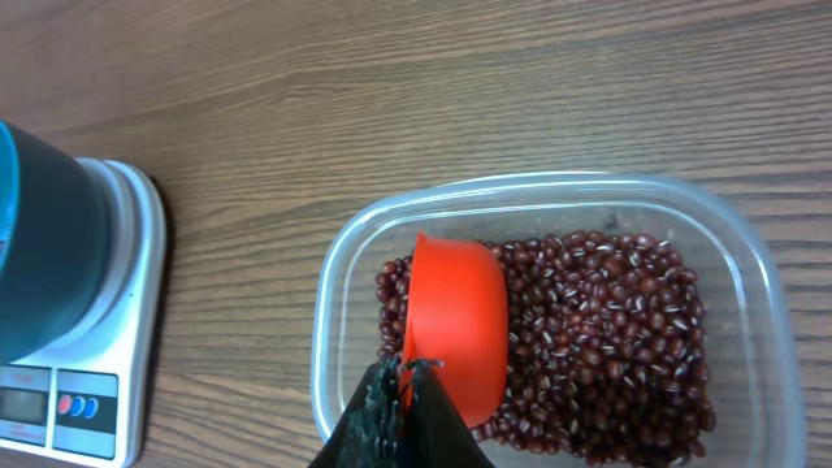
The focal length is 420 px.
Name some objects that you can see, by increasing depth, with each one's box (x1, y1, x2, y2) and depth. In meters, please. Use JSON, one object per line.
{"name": "clear plastic container", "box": [311, 173, 806, 468], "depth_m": 0.122}
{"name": "brown bean", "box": [692, 361, 711, 384], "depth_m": 0.152}
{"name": "brown bean", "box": [640, 277, 659, 294], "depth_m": 0.164}
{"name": "brown bean", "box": [634, 233, 658, 250], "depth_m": 0.165}
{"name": "brown bean", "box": [634, 347, 655, 364], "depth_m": 0.166}
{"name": "brown bean", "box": [606, 360, 624, 381], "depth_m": 0.169}
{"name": "brown bean", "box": [601, 257, 624, 278], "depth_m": 0.171}
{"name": "brown bean", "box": [581, 348, 602, 367], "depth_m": 0.177}
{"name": "brown bean", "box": [566, 230, 588, 247], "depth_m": 0.178}
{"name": "dark teal bowl", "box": [0, 122, 110, 364], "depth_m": 0.239}
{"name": "white kitchen scale", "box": [0, 159, 166, 467], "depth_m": 0.293}

